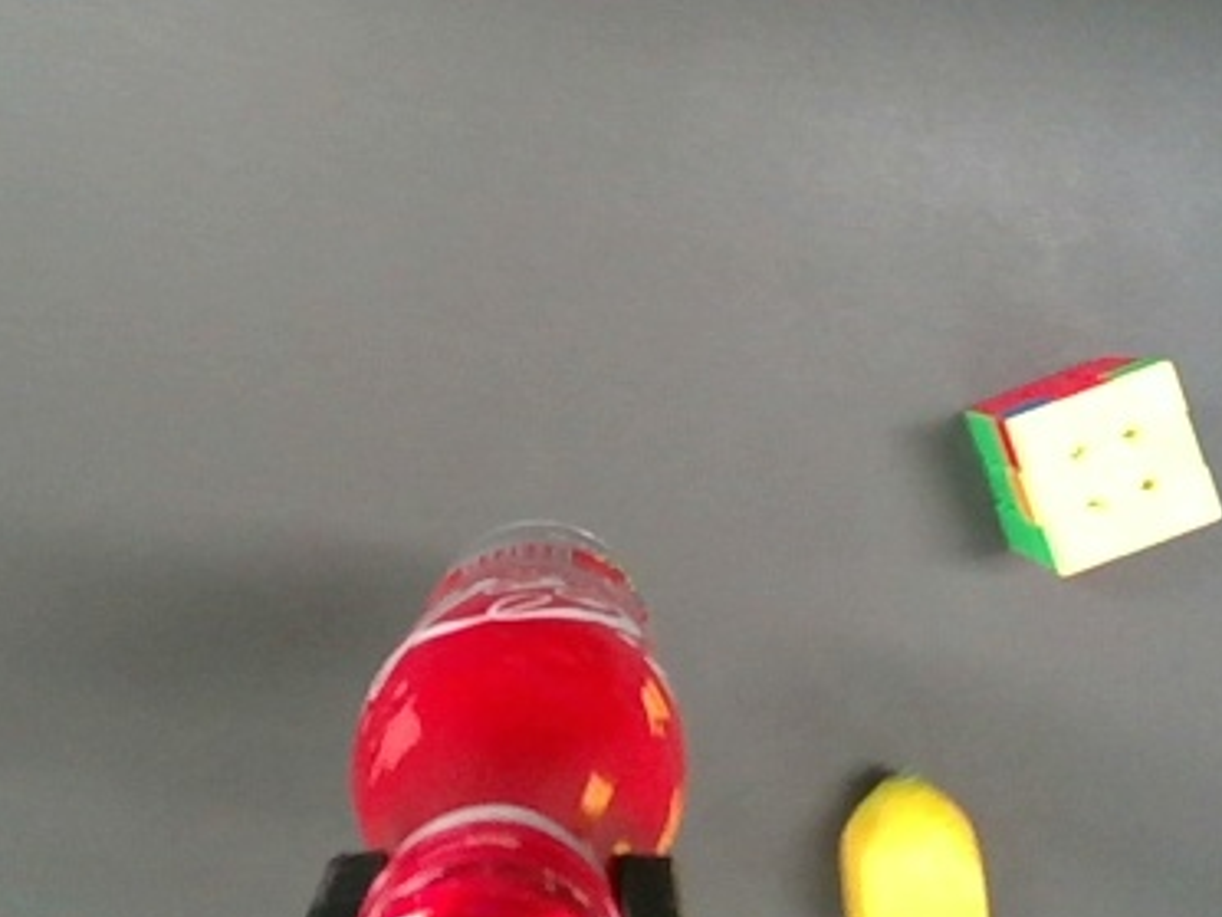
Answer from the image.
If the wrist turned the camera away from the cube at pixel x=1095, y=471, would it be turning right or left?
left

After rotating the picture a whole turn, is the coke bottle at pixel x=520, y=737 on the right or left of the cube at pixel x=1095, y=471?
left

